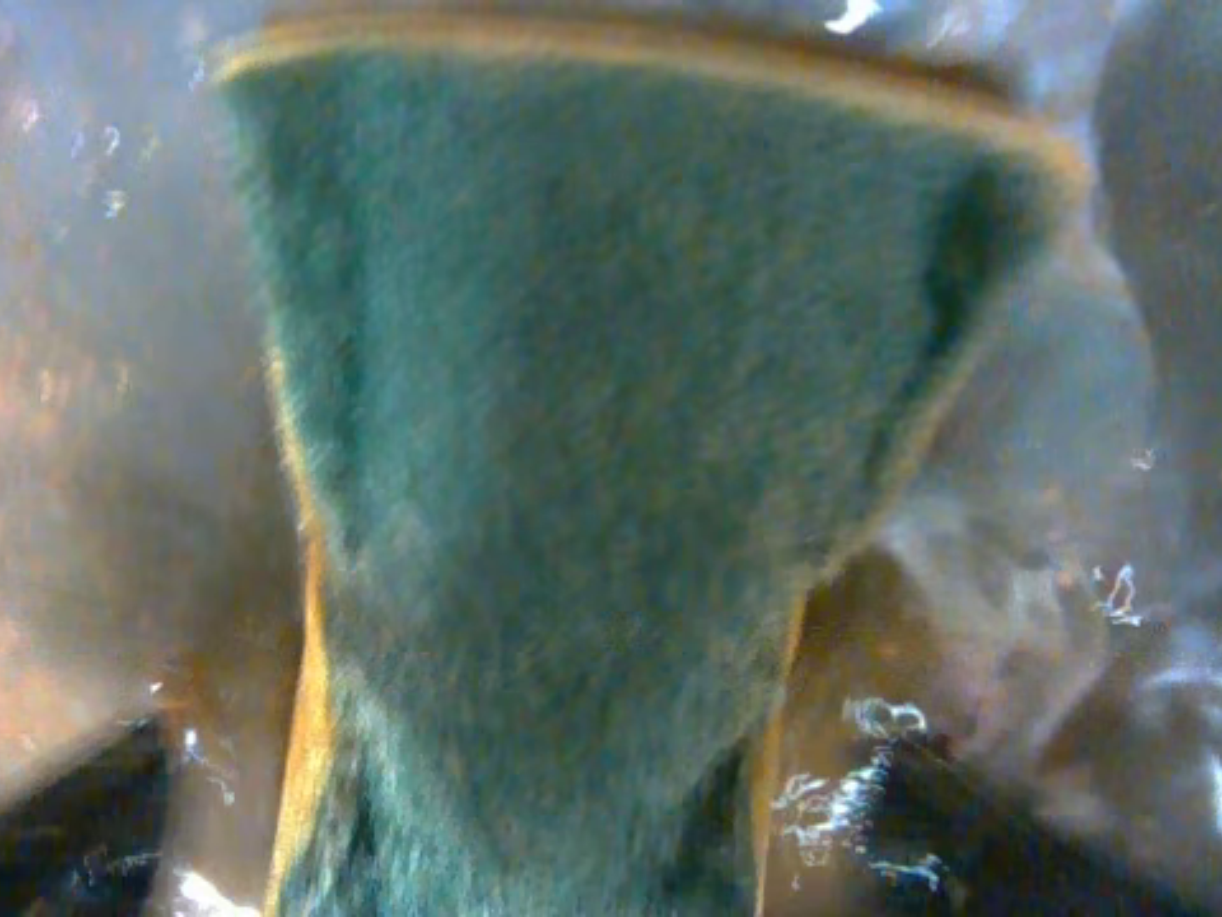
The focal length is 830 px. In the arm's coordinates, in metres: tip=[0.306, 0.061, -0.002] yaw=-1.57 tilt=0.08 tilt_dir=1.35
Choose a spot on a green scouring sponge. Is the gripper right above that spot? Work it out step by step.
Green scouring sponge: at (596, 383)
Where the gripper would land: (510, 758)
Error right in the image ≈ 0.008 m
Error up in the image ≈ 0.046 m
Image right, in the arm's axes = (cos(yaw), sin(yaw)) = (cos(-1.57), sin(-1.57)) = (0.001, -1.000)
Image up, in the arm's axes = (-sin(yaw), cos(yaw)) = (1.000, 0.001)
Move = error right × image right + error up × image up = 0.008 × (0.001, -1.000) + 0.046 × (1.000, 0.001) = (0.046, -0.008) m
New position = tip + move = (0.306, 0.061) + (0.046, -0.008) = (0.352, 0.053) m
Length of the move = √(0.046² + (-0.008)²) = 0.047 m
Lined up (within 0.02 m)? 0.047 ≥ 0.02, so no
